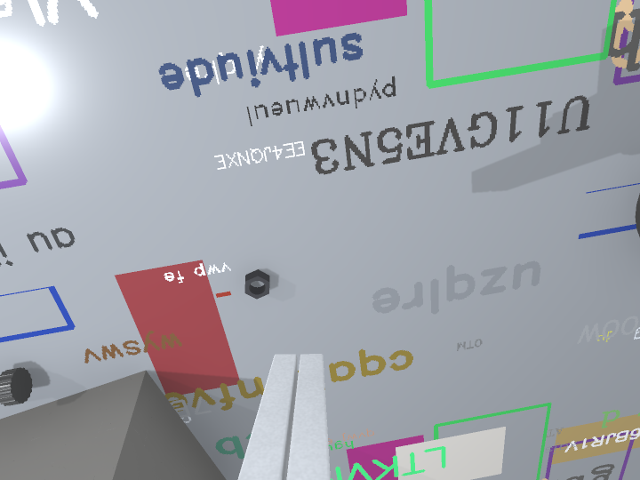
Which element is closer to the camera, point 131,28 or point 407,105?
point 131,28

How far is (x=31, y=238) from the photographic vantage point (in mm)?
221

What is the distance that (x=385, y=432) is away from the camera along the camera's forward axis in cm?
31.8

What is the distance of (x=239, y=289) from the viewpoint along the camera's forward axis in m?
0.25

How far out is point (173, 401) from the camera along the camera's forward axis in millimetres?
282

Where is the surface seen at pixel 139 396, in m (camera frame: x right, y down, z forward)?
(-0.100, 0.086, 0.251)

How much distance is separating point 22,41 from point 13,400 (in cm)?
18.1

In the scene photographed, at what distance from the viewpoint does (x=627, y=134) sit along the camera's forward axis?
23.0 centimetres

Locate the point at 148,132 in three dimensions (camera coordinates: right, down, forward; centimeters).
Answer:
(-7.6, -4.8, 20.3)

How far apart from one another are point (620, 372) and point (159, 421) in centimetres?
30.4

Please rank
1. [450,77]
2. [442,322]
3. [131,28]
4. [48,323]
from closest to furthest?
[131,28] < [450,77] < [48,323] < [442,322]

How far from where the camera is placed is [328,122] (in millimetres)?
210

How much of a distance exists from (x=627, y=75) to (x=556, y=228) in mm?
82

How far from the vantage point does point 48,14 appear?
17.8 cm

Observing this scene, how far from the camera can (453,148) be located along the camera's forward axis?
0.22m

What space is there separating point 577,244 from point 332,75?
16.9 cm

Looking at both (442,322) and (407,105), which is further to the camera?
(442,322)
